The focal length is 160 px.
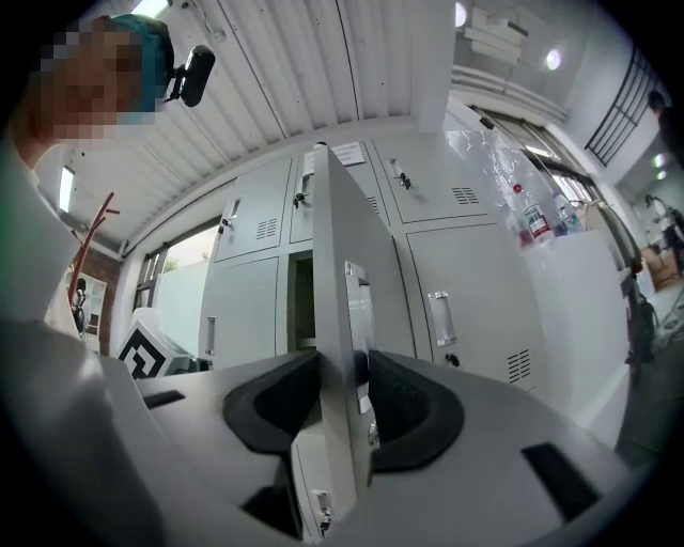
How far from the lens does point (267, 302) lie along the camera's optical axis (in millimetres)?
363

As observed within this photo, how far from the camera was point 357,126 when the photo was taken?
117.2 cm

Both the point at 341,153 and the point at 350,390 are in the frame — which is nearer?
the point at 350,390

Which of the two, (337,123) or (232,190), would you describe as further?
(337,123)

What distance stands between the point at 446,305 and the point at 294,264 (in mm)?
361

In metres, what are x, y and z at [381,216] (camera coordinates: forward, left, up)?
(0.387, -0.092, 0.139)

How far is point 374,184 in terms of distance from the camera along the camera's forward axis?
430 mm

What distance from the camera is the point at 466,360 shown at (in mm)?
246

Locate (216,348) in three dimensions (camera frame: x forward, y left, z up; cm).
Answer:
(34.5, 34.5, -20.8)

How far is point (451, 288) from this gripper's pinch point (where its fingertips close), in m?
0.300

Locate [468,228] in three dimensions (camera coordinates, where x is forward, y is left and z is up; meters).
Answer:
(0.335, -0.308, 0.109)

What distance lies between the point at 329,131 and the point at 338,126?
121 mm

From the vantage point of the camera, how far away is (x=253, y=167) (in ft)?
4.381

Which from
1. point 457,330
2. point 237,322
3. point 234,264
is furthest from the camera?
point 234,264

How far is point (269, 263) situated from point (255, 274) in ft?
0.160

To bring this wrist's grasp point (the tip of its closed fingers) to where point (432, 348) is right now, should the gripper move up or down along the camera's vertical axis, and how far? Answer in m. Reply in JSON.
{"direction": "down", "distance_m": 0.094}

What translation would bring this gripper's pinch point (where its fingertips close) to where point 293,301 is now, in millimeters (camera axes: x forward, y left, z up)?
(263, 113, -18)

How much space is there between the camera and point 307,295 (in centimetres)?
40.8

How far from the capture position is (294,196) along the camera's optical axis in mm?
475

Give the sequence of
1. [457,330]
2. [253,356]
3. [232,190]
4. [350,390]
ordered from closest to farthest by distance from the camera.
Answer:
[350,390] < [457,330] < [253,356] < [232,190]

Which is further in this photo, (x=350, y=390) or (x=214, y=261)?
(x=214, y=261)

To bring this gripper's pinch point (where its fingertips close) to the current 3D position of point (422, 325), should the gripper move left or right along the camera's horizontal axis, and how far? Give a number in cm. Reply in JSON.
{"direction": "right", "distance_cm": 15.9}

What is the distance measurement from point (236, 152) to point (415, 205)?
1972 millimetres

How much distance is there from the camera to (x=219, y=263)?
443 mm

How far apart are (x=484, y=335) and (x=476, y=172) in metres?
0.501

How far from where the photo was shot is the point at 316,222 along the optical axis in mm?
119

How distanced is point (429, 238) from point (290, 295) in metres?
0.350
